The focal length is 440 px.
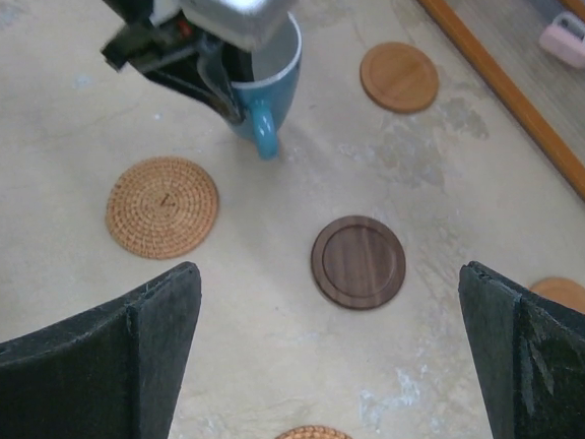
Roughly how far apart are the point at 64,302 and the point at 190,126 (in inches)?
7.70

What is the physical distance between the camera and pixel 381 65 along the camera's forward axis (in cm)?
48.2

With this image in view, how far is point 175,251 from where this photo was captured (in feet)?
1.324

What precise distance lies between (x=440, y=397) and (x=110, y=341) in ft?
1.166

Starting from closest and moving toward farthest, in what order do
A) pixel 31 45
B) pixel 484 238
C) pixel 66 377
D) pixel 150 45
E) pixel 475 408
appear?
pixel 66 377
pixel 150 45
pixel 475 408
pixel 484 238
pixel 31 45

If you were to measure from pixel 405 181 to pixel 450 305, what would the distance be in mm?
131

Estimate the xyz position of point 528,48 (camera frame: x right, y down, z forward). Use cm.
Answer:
(28.4, -20.6, 50.6)

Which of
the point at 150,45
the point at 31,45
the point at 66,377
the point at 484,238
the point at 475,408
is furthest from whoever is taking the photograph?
the point at 31,45

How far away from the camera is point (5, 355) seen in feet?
0.257

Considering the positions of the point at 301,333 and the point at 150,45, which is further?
the point at 301,333

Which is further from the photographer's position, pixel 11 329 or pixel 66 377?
pixel 11 329

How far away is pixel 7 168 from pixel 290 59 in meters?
0.279

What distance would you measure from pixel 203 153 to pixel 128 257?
120mm

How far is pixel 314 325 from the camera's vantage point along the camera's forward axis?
1.286 feet

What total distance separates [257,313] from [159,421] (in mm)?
276

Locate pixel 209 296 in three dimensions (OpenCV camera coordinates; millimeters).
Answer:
(-72, 68, 396)

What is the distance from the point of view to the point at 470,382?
38.2 centimetres

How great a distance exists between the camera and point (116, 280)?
396 millimetres

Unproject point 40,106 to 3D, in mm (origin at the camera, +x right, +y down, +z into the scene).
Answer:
(-241, -109, 447)

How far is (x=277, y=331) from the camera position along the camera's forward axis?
15.30 inches

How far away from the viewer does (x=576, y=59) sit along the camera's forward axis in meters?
0.477

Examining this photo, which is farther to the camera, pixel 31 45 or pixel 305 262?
pixel 31 45

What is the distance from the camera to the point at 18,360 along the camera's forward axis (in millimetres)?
73
